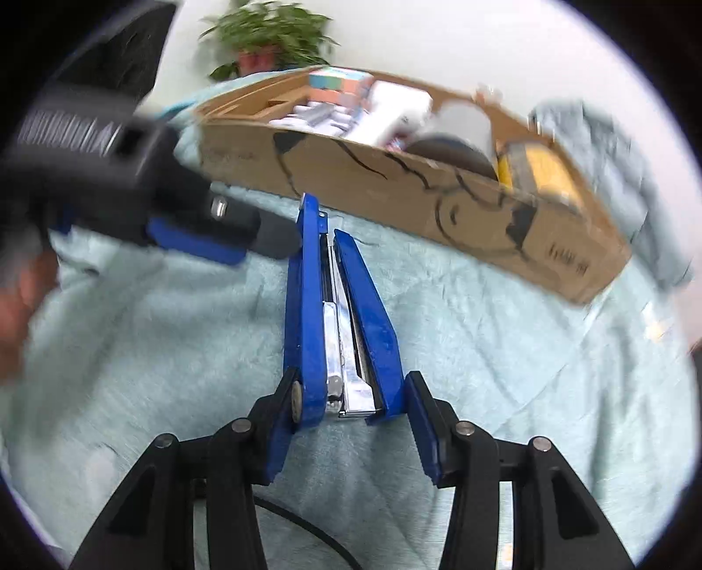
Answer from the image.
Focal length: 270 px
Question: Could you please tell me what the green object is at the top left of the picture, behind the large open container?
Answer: It is a leafy potted plant.

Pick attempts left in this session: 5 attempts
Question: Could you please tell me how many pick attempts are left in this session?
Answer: 5 attempts

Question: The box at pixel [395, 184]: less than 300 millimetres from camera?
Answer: Yes

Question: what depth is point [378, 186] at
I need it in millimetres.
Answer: 167

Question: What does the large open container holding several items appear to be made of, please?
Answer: It appears to be made of brown cardboard.

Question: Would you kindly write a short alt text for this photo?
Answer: A robot gripper holds a blue stapler above a pale blue-green cloth, with an open box of assorted items behind it.

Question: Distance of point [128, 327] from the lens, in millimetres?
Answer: 143

